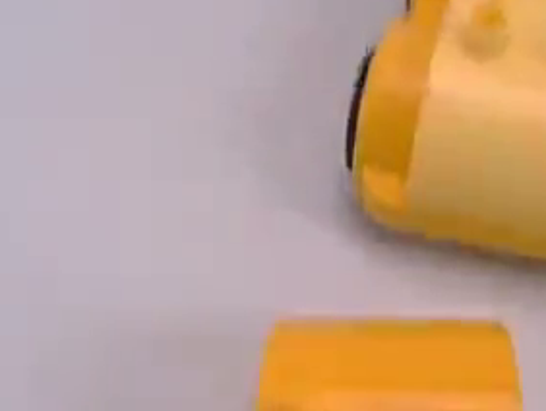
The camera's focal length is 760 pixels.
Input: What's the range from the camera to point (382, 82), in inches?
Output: 5.1
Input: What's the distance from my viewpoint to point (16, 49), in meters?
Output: 0.183
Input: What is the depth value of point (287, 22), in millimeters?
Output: 179
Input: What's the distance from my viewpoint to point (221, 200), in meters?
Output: 0.155
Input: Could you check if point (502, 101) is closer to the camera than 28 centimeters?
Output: Yes.
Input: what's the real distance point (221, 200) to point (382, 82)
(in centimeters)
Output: 4.4
